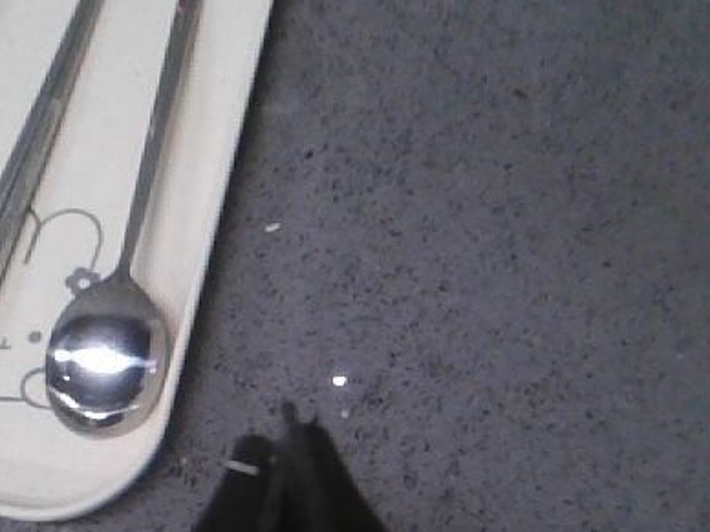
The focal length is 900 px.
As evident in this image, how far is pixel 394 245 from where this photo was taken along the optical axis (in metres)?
0.308

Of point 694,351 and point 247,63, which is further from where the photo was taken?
point 247,63

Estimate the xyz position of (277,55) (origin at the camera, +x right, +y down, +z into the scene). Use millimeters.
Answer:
(-30, -81, 346)

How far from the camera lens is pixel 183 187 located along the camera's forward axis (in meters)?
0.312

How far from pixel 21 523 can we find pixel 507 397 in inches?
5.89

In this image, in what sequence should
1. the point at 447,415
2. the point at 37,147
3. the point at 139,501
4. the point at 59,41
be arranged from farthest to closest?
the point at 59,41 → the point at 37,147 → the point at 447,415 → the point at 139,501

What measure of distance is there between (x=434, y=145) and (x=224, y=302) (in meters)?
0.098

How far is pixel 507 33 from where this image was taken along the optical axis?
35.8cm

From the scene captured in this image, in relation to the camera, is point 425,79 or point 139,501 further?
point 425,79

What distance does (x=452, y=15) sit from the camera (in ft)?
1.186

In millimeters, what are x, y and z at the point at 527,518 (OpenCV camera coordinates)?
(49, 72, 266)

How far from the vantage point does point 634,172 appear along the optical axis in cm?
33.0

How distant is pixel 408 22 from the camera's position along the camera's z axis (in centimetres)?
35.8

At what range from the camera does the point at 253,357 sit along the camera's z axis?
0.284 m

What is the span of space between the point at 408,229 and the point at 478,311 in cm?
3.7

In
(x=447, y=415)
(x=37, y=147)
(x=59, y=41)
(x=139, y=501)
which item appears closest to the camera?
(x=139, y=501)

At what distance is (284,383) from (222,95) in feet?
0.381

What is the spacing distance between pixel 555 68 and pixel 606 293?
0.096 m

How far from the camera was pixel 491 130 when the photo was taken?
33.5 cm

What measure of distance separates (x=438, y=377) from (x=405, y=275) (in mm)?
37

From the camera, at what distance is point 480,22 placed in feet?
1.181

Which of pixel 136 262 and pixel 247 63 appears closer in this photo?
pixel 136 262

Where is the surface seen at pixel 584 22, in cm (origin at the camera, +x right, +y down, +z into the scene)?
(8.9, -9.5, 36.3)
